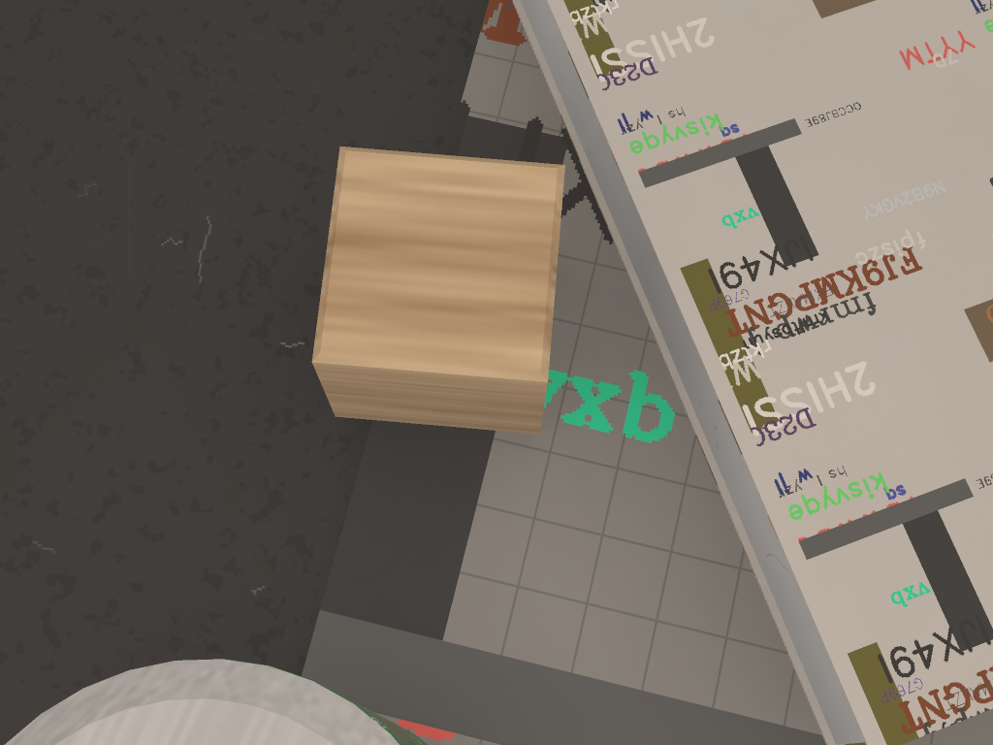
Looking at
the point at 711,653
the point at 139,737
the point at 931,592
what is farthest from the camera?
the point at 711,653

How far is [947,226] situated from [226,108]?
15.0 cm

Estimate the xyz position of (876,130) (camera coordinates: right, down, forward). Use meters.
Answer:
(0.072, -0.046, 0.264)

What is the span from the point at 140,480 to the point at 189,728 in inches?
5.92

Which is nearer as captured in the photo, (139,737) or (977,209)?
(139,737)

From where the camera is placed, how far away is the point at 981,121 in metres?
0.265

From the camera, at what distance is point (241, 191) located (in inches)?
11.49

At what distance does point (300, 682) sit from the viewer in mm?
135

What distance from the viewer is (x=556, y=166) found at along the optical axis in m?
0.249

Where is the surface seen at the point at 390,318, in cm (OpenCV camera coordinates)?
(-1.8, -0.9, 24.0)

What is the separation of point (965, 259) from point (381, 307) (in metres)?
0.109

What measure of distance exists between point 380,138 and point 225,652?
111 millimetres

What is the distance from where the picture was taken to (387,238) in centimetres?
24.4

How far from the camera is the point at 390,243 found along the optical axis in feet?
0.800

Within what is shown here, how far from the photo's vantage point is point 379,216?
0.245 meters

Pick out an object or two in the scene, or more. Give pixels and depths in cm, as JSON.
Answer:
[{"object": "block", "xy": [439, 289], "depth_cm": 24.1}]

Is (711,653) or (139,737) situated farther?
(711,653)

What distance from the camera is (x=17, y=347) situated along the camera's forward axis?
0.925 feet
